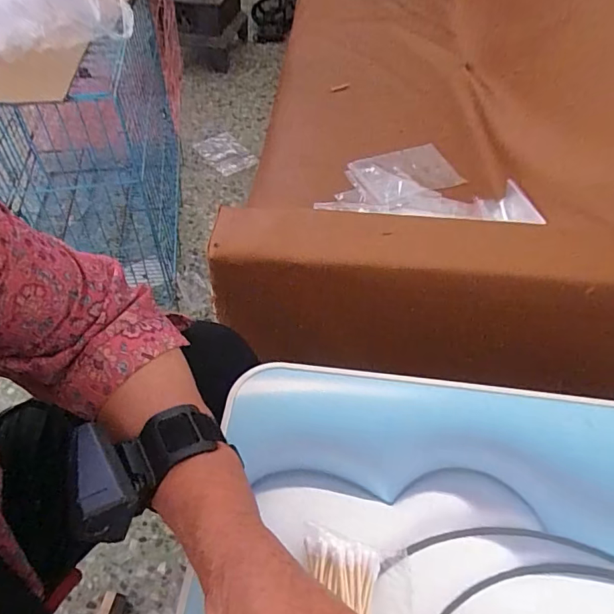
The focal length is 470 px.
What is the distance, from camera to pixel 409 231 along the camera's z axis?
0.575 meters

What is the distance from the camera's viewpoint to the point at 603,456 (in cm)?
34.7

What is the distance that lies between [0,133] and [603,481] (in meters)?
0.857

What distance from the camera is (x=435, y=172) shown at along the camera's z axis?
0.919 meters

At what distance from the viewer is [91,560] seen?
0.710 metres

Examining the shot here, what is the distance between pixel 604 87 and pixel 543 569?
3.600 ft

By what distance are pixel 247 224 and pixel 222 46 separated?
1.268m

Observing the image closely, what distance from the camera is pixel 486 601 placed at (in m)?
0.282

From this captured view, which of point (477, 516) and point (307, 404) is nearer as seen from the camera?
point (477, 516)

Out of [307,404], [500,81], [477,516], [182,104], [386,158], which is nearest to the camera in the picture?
[477,516]

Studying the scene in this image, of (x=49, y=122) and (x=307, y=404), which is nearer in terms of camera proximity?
(x=307, y=404)

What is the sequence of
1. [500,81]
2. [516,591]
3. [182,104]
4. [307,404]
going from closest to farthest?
1. [516,591]
2. [307,404]
3. [500,81]
4. [182,104]

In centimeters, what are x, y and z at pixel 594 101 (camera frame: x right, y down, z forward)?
(60.2, -42.8, 111.8)

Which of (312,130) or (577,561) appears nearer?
(577,561)

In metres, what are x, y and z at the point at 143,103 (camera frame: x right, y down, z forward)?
(-0.315, -0.381, 0.900)

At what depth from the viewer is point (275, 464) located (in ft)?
1.088

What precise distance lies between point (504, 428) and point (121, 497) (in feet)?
0.898

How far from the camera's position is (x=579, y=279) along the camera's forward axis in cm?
55.2

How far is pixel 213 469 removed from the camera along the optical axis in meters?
0.253

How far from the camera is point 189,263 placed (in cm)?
112.8

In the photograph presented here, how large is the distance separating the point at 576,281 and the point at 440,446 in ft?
1.012

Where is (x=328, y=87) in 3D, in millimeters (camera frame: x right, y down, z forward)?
(39, -474, 1087)

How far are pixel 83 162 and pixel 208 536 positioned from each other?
0.714 metres
